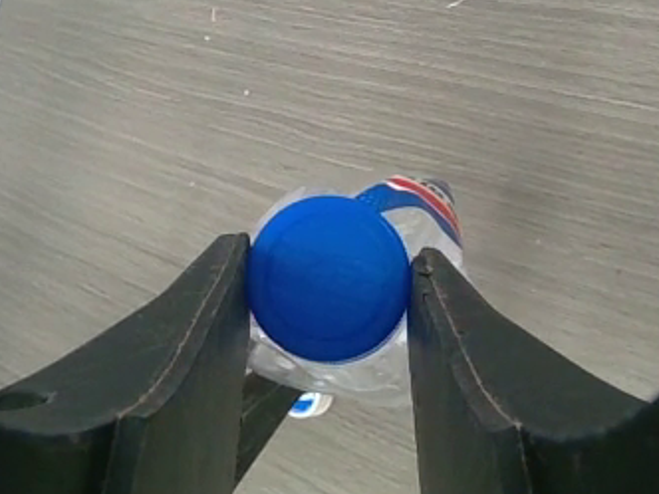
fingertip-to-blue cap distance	1.1 cm
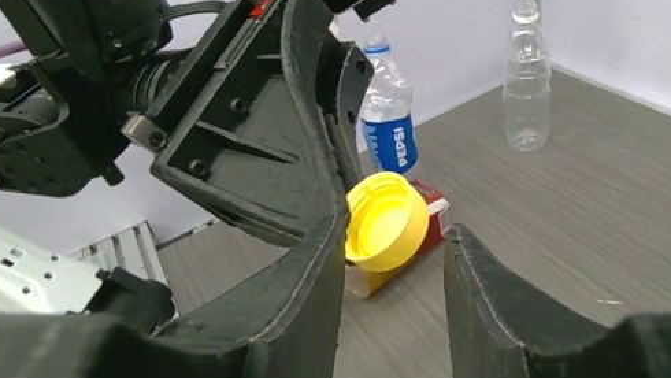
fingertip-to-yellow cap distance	1.8 cm
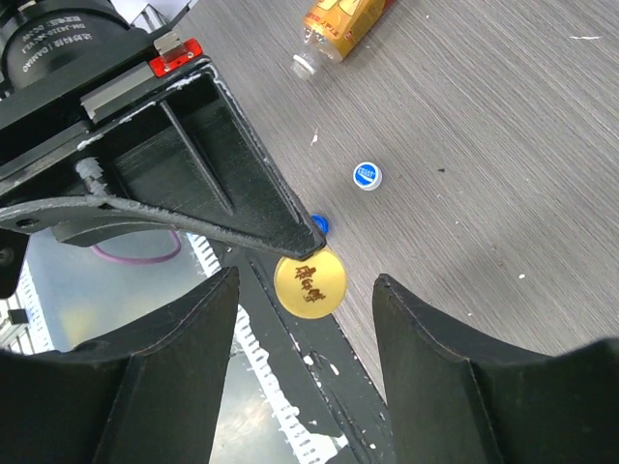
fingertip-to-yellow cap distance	0.4 cm
